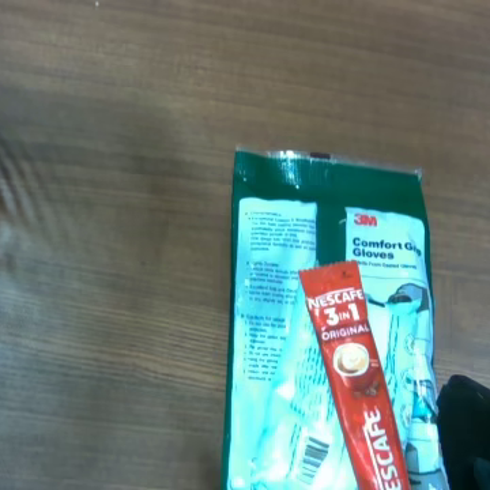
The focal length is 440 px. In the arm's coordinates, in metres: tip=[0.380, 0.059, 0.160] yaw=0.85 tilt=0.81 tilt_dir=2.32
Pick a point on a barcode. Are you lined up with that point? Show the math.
Barcode: pixel (316, 447)
Going straight down, the gripper lands at: (183, 405)
Error right in the image ~ 0.066 m
Error up in the image ~ -0.019 m
Image right, in the arm's axes = (cos(yaw), sin(yaw)) = (cos(0.85), sin(0.85)) = (0.660, 0.751)
Image up, in the arm's axes = (-sin(yaw), cos(yaw)) = (-0.751, 0.660)
Move = error right * image right + error up * image up = 0.066 * (0.660, 0.751) + (-0.019) * (-0.751, 0.660) = (0.058, 0.037) m
New position = tip + move = (0.380, 0.059) + (0.058, 0.037) = (0.438, 0.096) m
Length of the move = sqrt(0.058**2 + 0.037**2) = 0.069 m
Lined up (within 0.02 m)? 0.069 >= 0.02, so no
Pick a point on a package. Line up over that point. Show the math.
Package: pixel (325, 210)
Going straight down, the gripper lands at: (183, 405)
Error right in the image ~ 0.090 m
Error up in the image ~ 0.122 m
Image right, in the arm's axes = (cos(yaw), sin(yaw)) = (cos(0.85), sin(0.85)) = (0.660, 0.751)
Image up, in the arm's axes = (-sin(yaw), cos(yaw)) = (-0.751, 0.660)
Move = error right * image right + error up * image up = 0.090 * (0.660, 0.751) + 0.122 * (-0.751, 0.660) = (-0.032, 0.148) m
New position = tip + move = (0.380, 0.059) + (-0.032, 0.148) = (0.348, 0.207) m
Length of the move = sqrt((-0.032)**2 + 0.148**2) = 0.151 m
Lined up before moving (within 0.02 m)? 0.151 >= 0.02, so no
